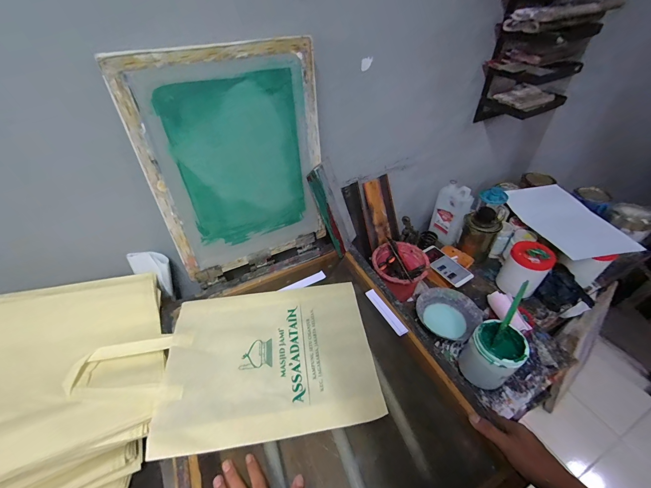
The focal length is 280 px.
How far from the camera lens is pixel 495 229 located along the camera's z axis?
2.736 feet

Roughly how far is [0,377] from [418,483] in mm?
752

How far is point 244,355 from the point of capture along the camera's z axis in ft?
1.862

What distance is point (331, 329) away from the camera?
1.977ft

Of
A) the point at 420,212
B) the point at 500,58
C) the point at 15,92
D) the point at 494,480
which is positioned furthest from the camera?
the point at 420,212

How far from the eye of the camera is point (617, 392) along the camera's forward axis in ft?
4.078

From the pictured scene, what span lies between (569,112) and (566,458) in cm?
137.9

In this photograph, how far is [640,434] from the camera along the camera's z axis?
44.23 inches

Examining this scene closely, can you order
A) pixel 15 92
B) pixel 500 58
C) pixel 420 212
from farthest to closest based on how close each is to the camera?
pixel 420 212
pixel 500 58
pixel 15 92

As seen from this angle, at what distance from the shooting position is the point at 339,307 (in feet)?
2.101

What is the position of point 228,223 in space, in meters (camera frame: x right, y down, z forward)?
(-0.220, -0.047, 0.644)

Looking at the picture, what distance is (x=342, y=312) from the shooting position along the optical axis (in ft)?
2.070

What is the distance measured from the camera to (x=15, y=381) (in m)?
0.503

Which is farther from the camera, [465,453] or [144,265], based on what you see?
[144,265]

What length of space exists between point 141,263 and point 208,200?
25.4 centimetres

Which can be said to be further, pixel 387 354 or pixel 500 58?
pixel 500 58

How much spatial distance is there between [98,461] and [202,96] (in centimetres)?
69.1

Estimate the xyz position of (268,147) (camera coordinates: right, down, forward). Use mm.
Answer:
(-123, -210, 611)

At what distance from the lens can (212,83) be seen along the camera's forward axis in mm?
507

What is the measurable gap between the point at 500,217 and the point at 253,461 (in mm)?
852

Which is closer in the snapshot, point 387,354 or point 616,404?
point 387,354

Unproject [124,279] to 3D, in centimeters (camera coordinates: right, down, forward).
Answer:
(-46.6, 8.2, 65.5)

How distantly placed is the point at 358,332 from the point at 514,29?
2.716 feet
